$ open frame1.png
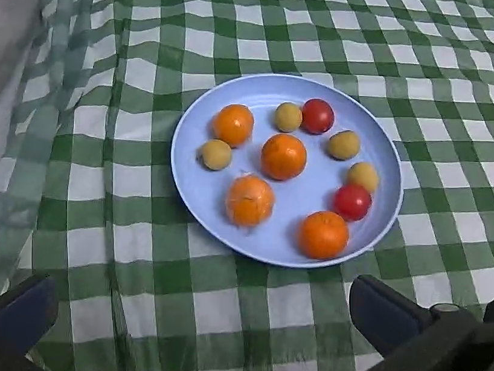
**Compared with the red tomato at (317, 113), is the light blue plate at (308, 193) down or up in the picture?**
down

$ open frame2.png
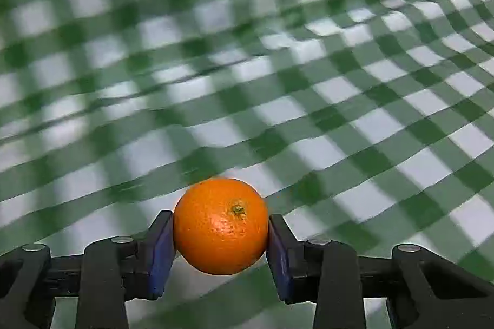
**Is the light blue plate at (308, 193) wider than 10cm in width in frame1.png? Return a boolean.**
true

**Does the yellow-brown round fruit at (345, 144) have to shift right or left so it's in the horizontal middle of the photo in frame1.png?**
left

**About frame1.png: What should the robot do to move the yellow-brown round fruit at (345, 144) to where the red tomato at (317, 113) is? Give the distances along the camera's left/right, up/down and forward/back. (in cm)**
left by 1.9, up by 2.8, forward by 1.9

